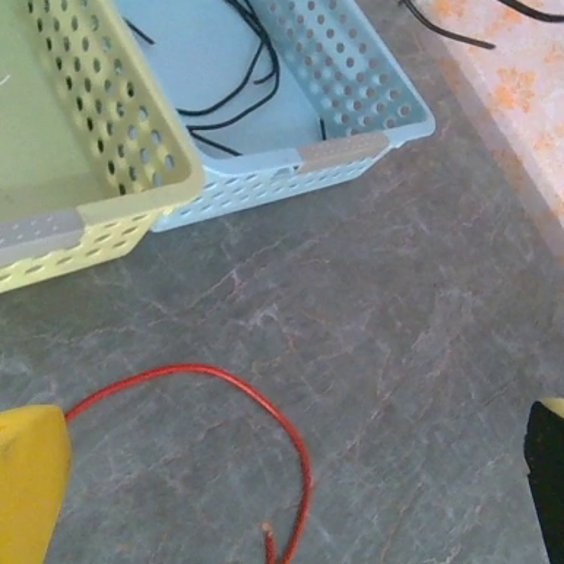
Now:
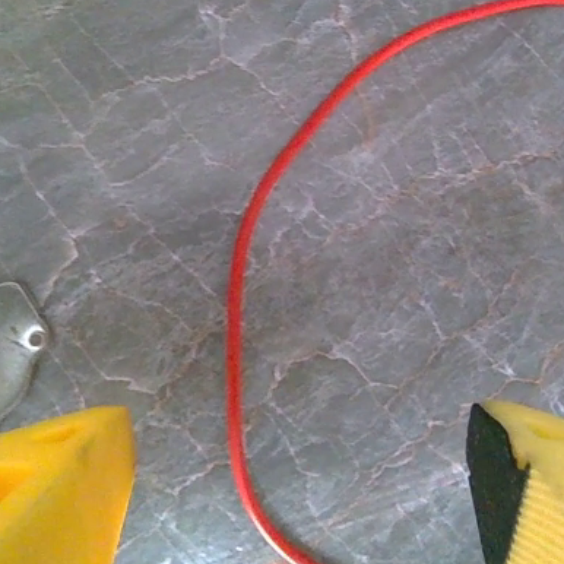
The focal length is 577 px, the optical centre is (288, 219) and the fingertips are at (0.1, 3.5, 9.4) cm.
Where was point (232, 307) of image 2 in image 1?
out of view
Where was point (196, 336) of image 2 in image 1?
out of view
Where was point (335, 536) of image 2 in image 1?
out of view
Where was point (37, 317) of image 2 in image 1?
out of view
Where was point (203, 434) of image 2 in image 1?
out of view
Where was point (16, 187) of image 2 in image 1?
out of view
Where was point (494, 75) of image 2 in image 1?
[145, 413]
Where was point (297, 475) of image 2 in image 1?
out of view
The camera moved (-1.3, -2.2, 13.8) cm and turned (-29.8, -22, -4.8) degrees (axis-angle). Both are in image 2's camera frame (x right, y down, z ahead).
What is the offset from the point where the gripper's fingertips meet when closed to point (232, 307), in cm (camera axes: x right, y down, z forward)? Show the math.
Match in image 1: out of view, so can't triangulate
Depth by eye ≈ 14.1 cm
Right of the camera = (x - centre x) * depth / focal length = (232 - 288) * 14.1 / 577 = -1.4 cm
Down from the camera = (y - centre y) * depth / focal length = (307 - 219) * 14.1 / 577 = 2.2 cm
Offset = (right, down, depth) - fingertips = (-1.4, 2.2, 14.1) - (0.1, 3.5, 9.4) = (-1.5, -1.3, 4.7) cm
Is that point where the fingertips would close? no
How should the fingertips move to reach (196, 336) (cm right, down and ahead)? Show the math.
Match in image 1: out of view, so can't triangulate
Depth by eye ≈ 14.0 cm
Right of the camera = (x - centre x) * depth / focal length = (196 - 288) * 14.0 / 577 = -2.2 cm
Down from the camera = (y - centre y) * depth / focal length = (336 - 219) * 14.0 / 577 = 2.8 cm
Offset = (right, down, depth) - fingertips = (-2.2, 2.8, 14.0) - (0.1, 3.5, 9.4) = (-2.3, -0.7, 4.6) cm
Is that point where the fingertips would close? no
